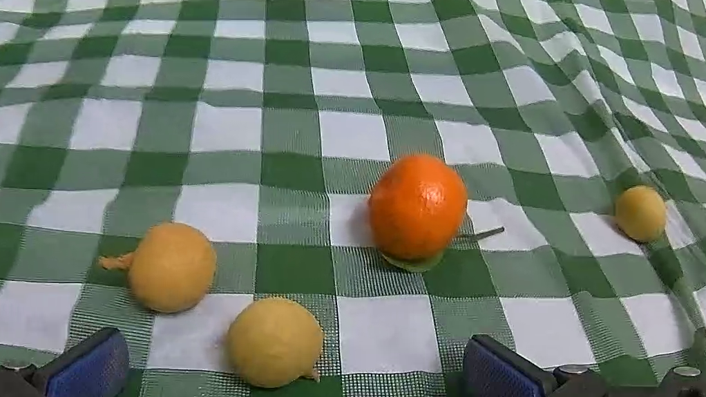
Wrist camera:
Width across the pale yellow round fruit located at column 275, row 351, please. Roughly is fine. Somewhere near 1 in.
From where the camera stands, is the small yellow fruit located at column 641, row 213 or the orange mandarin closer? Closer: the orange mandarin
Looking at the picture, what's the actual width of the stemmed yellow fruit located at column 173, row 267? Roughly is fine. My estimate is 1 in.
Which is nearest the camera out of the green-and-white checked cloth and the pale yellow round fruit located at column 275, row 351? Looks like the pale yellow round fruit.
